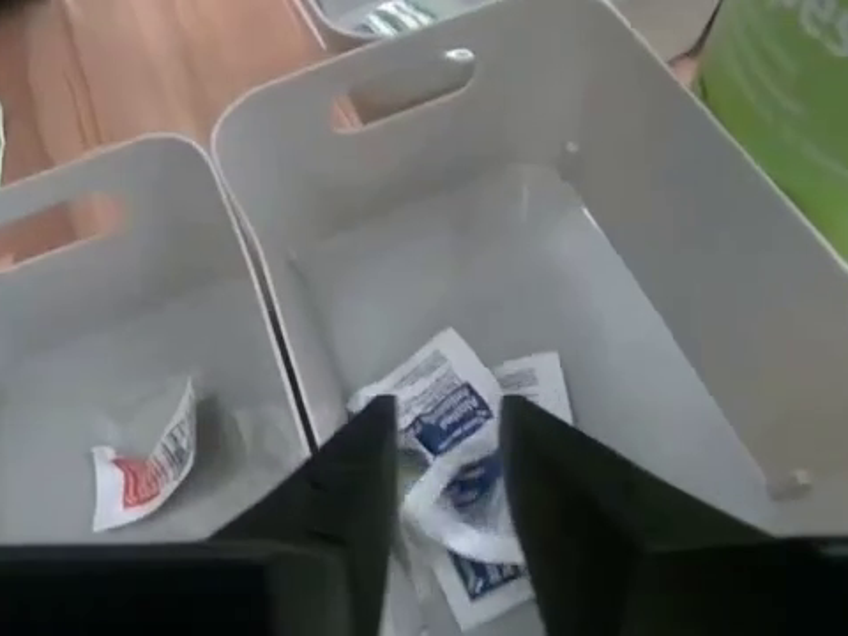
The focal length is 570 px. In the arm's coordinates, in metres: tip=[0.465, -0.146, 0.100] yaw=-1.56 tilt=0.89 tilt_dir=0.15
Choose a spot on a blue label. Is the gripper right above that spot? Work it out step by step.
Blue label: pixel (458, 414)
Spot straight below the gripper: (478, 508)
Gap right in the image: about -0.006 m
Gap up in the image: about 0.032 m
Image right, in the arm's axes = (cos(yaw), sin(yaw)) = (cos(-1.56), sin(-1.56)) = (0.011, -1.000)
Image up, in the arm's axes = (-sin(yaw), cos(yaw)) = (1.000, 0.011)
Move = gap right * image right + gap up * image up = -0.006 * (0.011, -1.000) + 0.032 * (1.000, 0.011) = (0.032, 0.006) m
New position = tip + move = (0.465, -0.146) + (0.032, 0.006) = (0.497, -0.140) m
Length of the move = sqrt(0.032^2 + 0.006^2) = 0.033 m
Lined up (within 0.02 m)? 0.033 >= 0.02, so no
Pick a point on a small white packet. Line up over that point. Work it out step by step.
Small white packet: pixel (136, 483)
Spot straight below the gripper: (478, 508)
Gap right in the image: about -0.126 m
Gap up in the image: about 0.014 m
Image right, in the arm's axes = (cos(yaw), sin(yaw)) = (cos(-1.56), sin(-1.56)) = (0.011, -1.000)
Image up, in the arm's axes = (-sin(yaw), cos(yaw)) = (1.000, 0.011)
Move = gap right * image right + gap up * image up = -0.126 * (0.011, -1.000) + 0.014 * (1.000, 0.011) = (0.013, 0.126) m
New position = tip + move = (0.465, -0.146) + (0.013, 0.126) = (0.478, -0.020) m
Length of the move = sqrt(0.013^2 + 0.126^2) = 0.127 m
Lined up before the move (within 0.02 m)? 0.127 >= 0.02, so no
